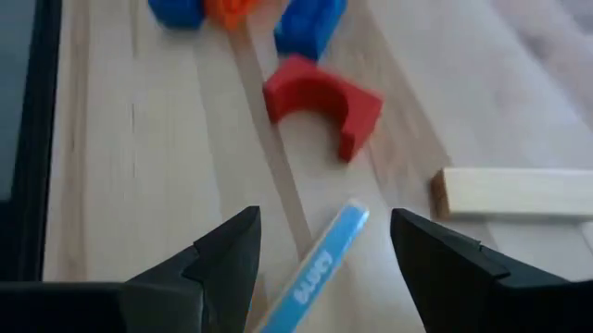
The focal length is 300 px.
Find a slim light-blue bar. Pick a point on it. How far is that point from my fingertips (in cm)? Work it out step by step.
Where the fingertips would meet: pixel (329, 219), depth ≈ 10.9 cm
Slim light-blue bar: pixel (317, 264), depth ≈ 12.3 cm
Forward = object depth − fingertip depth = 12.3 − 10.9 = 1.4 cm
Right of the fingertips ≈ -0.4 cm
Down from the fingertips ≈ 2.1 cm
Distance = √(forward² + right² + down²) = √(1.4² + (-0.4)² + 2.1²) = 2.6 cm
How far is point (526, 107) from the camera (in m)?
0.175
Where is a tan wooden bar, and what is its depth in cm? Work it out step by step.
Location: (511, 193)
Opposite edges: (511, 169), (511, 221)
Apparent size = 221 − 169 = 52 px
Real size ≈ 2.6 cm
Depth = focal length × real size / apparent size = 300 × 2.6 / 52 = 15.0 cm
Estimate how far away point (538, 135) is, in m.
0.168
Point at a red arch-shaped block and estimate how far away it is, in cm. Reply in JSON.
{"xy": [326, 100], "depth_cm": 17.1}
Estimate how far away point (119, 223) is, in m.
0.160
